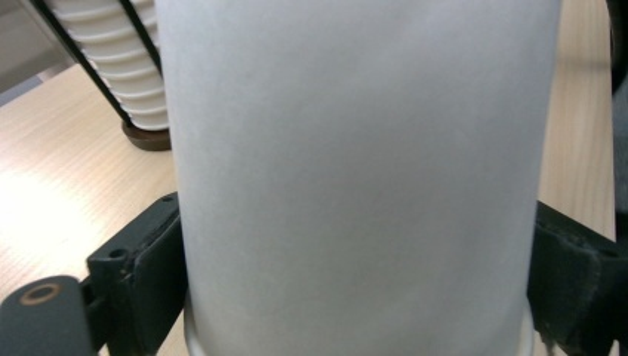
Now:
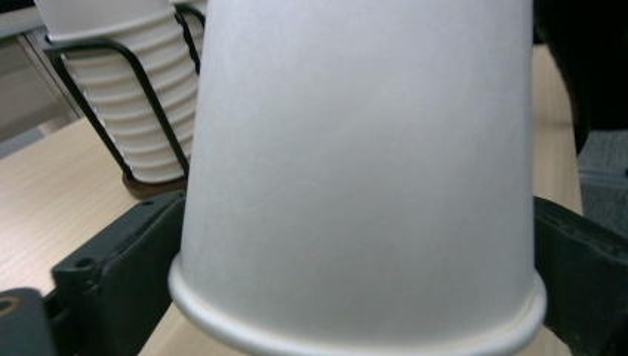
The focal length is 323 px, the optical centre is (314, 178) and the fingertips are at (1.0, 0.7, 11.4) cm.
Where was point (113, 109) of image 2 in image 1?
[104, 50]
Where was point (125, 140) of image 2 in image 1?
[120, 84]
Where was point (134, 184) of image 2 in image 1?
[134, 132]
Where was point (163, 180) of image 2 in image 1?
[163, 127]
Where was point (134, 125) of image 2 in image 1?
[128, 68]
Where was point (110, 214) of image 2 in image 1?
[112, 164]
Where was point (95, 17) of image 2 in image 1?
out of view
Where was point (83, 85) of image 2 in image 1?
[70, 23]
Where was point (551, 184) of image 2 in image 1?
[579, 145]
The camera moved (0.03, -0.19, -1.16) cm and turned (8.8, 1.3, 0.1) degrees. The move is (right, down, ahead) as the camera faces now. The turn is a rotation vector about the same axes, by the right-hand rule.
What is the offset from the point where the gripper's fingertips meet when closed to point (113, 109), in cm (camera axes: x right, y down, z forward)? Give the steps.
Match in image 1: (104, 50)
Lens distortion: small
With the camera's turn undone = (104, 50) rotated by (-8.8, -1.3, -0.1) degrees = (103, 103)
Shift in x = 103 - 113 = -10 px
Pixels from centre = 103 - 314 = -211 px
Depth = (focal length · move right - pixels from centre · move ahead) / shift = (323 · 0.03 - (-211) · (-1.16)) / (-10) = (9.69 - 244.76) / (-10) = -235.07 / (-10) = 23.5 cm
Right of the camera ≈ -14.8 cm
Down from the camera ≈ -5.1 cm
Offset = (right, down, depth) - fingertips = (-14.8, -5.1, 23.5) - (1.0, 0.7, 11.4) = (-15.8, -5.8, 12.1) cm
Between the fingers? no
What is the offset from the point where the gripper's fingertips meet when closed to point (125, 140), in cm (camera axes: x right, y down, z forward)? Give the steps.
Match in image 1: (120, 84)
Lens distortion: small
With the camera's turn undone = (120, 84) rotated by (-8.8, -1.3, -0.1) degrees = (116, 135)
Shift in x = 116 - 125 = -9 px, too small to triangulate
Depth ≈ 25.3 cm
Right of the camera ≈ -15.0 cm
Down from the camera ≈ -3.0 cm
Offset = (right, down, depth) - fingertips = (-15.0, -3.0, 25.3) - (1.0, 0.7, 11.4) = (-16.0, -3.7, 13.9) cm
Between the fingers? no
